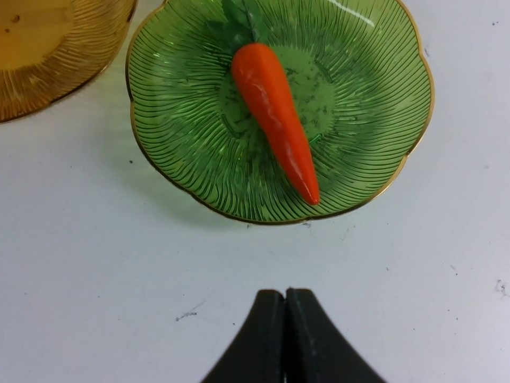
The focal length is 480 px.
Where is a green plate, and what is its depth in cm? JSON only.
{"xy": [344, 43], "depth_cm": 40.8}
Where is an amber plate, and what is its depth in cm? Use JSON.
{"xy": [47, 46], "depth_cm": 38.9}
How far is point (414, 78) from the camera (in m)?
0.394
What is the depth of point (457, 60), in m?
0.440
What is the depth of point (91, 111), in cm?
40.2
